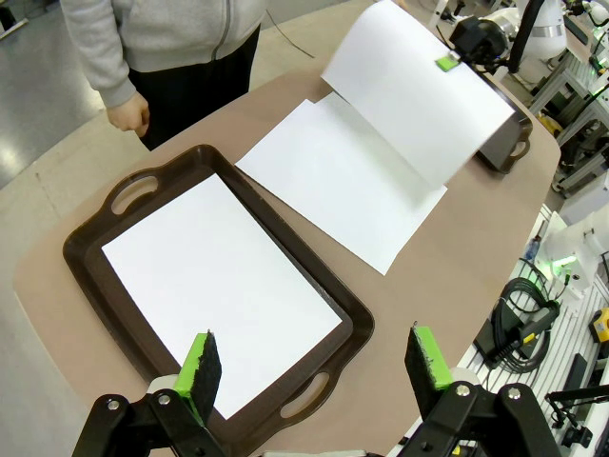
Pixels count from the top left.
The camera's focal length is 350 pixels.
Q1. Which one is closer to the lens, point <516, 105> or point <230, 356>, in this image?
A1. Point <230, 356>.

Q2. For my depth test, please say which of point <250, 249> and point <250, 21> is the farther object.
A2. Point <250, 21>.

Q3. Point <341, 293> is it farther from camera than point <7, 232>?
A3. No.

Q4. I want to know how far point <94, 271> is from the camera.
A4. 42.9 centimetres.

